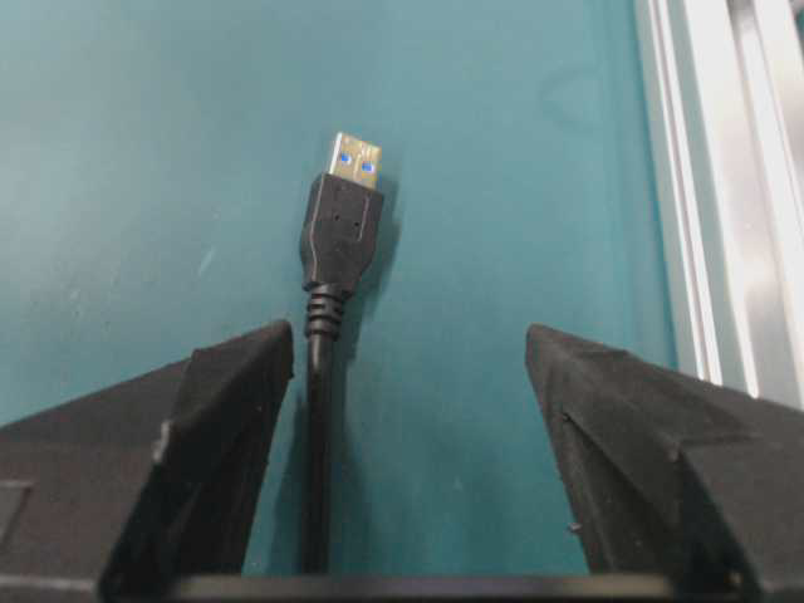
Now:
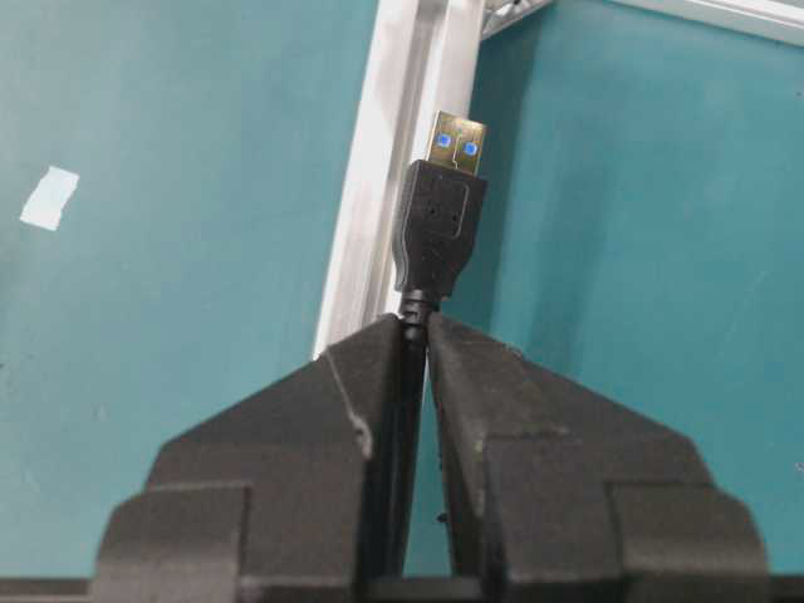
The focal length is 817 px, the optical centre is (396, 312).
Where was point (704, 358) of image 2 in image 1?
out of view
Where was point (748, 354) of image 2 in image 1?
out of view
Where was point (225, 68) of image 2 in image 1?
[502, 96]
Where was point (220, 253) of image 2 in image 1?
[547, 281]
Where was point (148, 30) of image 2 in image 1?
[415, 67]
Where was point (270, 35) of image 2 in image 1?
[539, 62]
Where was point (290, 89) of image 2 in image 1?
[574, 110]
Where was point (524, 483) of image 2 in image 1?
on the gripper
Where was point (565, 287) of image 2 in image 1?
out of view
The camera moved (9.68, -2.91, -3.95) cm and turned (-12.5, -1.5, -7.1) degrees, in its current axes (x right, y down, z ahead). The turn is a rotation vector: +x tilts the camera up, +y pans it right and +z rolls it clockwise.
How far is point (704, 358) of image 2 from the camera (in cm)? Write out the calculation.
In image 1: out of view, so can't triangulate
Estimated depth ≈ 24.9 cm
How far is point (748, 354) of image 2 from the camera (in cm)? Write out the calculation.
In image 1: out of view, so can't triangulate
Estimated depth ≈ 25.1 cm
